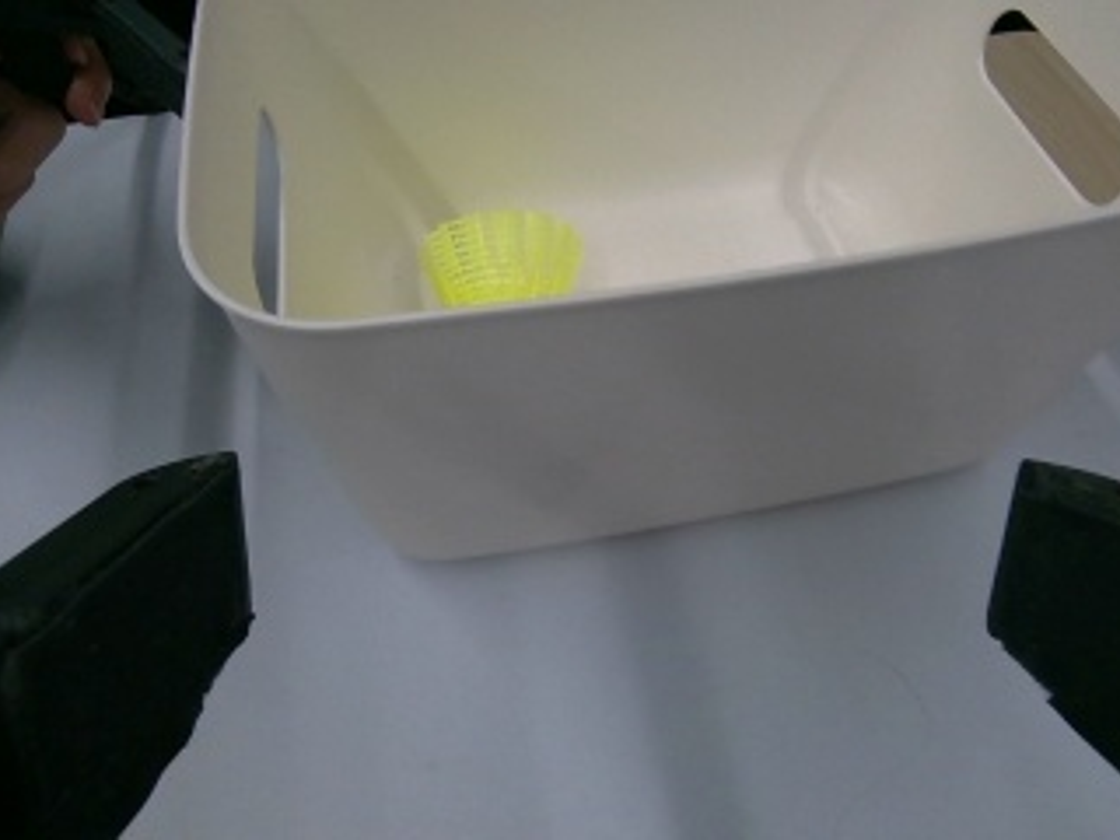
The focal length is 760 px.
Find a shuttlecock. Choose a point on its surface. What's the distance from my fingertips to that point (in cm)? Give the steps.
Where the fingertips would meet: at (601, 464), depth ≈ 11.2 cm
Shuttlecock: at (502, 257), depth ≈ 32.9 cm
Ahead = object depth - fingertip depth = 32.9 - 11.2 = 21.7 cm
Right of the fingertips ≈ -2.6 cm
Down from the fingertips ≈ -7.7 cm
Distance = √(ahead² + right² + down²) = √(21.7² + (-2.6)² + (-7.7)²) = 23.2 cm
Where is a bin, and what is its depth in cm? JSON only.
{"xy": [712, 404], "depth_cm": 19.2}
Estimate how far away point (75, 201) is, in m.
0.375
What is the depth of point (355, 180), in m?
0.308
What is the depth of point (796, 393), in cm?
19.5
